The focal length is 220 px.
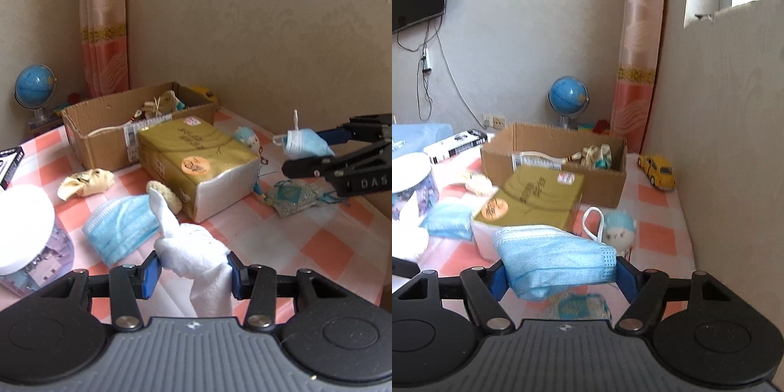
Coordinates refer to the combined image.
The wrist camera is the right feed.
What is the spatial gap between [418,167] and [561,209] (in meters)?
0.23

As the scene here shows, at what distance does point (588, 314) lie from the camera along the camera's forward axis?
17.7cm

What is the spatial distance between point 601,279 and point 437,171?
1.382 ft

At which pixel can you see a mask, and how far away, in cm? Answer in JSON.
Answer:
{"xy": [555, 256], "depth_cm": 11.0}

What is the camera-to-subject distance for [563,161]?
1.438ft

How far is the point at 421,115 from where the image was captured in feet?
4.40

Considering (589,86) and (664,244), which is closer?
(664,244)

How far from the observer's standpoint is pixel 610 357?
0.04 meters

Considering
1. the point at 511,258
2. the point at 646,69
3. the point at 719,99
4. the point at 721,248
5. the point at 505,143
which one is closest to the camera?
the point at 511,258

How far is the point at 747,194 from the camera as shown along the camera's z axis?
0.651 feet

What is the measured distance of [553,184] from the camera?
27.0 centimetres

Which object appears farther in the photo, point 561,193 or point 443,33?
point 443,33

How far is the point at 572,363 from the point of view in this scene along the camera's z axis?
0.131 ft

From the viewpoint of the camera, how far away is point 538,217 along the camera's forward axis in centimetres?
22.0

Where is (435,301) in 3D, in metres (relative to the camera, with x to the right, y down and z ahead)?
(-0.050, 0.035, 0.055)

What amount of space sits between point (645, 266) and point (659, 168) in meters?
0.22

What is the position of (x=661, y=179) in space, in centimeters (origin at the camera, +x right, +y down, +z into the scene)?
(13.8, -3.1, 40.8)

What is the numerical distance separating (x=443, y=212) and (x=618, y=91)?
2.552 feet
